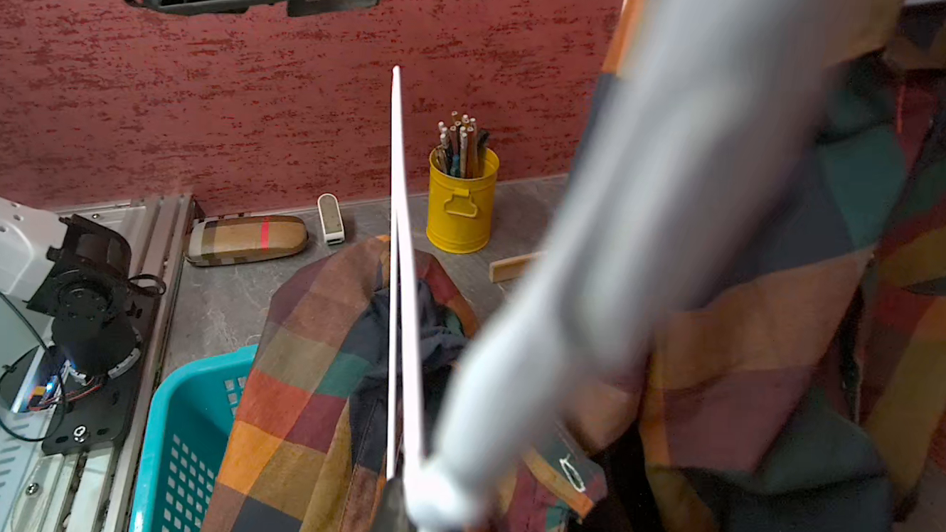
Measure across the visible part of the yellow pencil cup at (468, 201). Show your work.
True size ~ 8.4 cm
Edges: (429, 200), (493, 202)
Size in pixels = sqrt((493 - 429)**2 + (202 - 200)**2) = 64 px
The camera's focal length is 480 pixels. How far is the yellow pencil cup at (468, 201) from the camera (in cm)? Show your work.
Depth = focal length * true size / size in pixels = 480 * 8.4 / 64 = 63.0 cm
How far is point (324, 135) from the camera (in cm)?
76.4
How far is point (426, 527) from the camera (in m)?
0.079
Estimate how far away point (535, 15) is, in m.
0.734
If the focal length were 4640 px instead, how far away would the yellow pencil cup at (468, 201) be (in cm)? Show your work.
Depth = focal length * true size / size in pixels = 4640 * 8.4 / 64 = 609.0 cm
